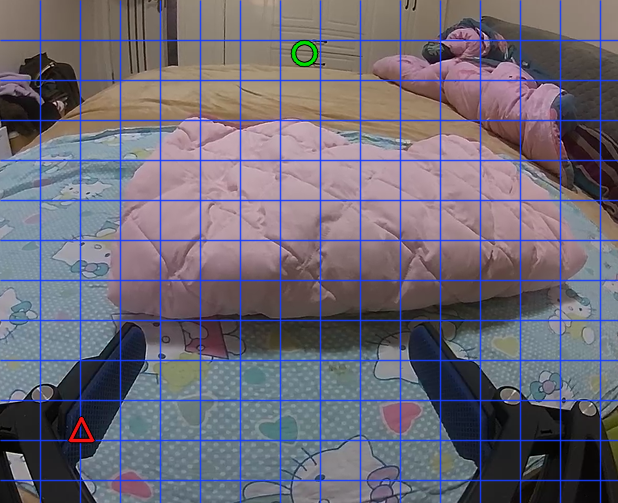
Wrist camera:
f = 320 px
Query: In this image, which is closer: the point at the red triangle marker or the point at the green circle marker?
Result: Between the point at the red triangle marker and the point at the green circle marker, the one closer to the camera is the point at the red triangle marker.
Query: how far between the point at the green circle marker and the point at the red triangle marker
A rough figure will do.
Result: As the crow flies, the point at the green circle marker to the point at the red triangle marker is 287 centimetres.
